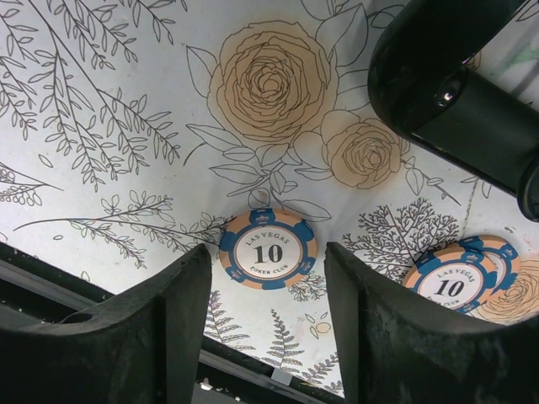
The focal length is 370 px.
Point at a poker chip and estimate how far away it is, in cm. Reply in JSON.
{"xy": [267, 246], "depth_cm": 14.6}
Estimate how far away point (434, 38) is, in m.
0.084
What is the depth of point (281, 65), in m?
0.114
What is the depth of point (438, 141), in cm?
10.9
